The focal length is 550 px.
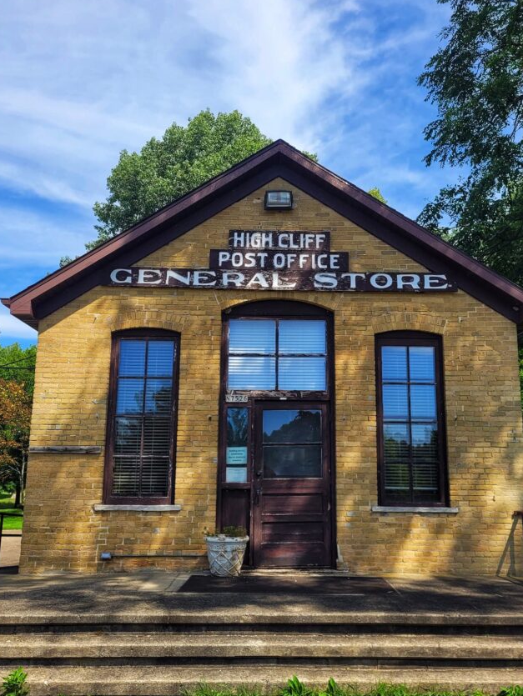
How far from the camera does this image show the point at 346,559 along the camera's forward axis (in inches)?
293

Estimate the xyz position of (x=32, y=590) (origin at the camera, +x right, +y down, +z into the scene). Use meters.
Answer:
(-2.66, 2.81, 6.17)

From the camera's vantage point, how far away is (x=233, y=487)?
305 inches

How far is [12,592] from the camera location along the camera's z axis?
609cm

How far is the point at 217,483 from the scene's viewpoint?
773cm

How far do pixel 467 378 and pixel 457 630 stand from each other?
3.88 meters

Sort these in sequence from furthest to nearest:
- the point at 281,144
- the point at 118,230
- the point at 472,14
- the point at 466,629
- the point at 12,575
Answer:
the point at 118,230 → the point at 472,14 → the point at 281,144 → the point at 12,575 → the point at 466,629

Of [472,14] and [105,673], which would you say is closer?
[105,673]

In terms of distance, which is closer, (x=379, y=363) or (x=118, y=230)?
(x=379, y=363)

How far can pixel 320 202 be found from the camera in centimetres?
874

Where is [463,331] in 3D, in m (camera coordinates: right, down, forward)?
(3.01, -0.24, 8.21)

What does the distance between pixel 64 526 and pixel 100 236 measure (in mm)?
27642

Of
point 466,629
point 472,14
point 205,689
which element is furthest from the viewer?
point 472,14

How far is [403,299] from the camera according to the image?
834 cm

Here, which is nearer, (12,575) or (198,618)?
(198,618)

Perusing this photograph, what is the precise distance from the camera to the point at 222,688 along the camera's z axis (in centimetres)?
437

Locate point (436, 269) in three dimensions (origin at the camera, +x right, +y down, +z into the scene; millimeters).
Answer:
(2665, -1187, 8418)

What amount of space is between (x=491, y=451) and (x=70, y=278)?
663 cm

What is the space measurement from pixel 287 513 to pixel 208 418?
1779 mm

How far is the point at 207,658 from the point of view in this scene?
470cm

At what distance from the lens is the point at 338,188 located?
8542 mm

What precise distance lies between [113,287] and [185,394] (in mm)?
1976

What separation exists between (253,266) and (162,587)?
4694mm
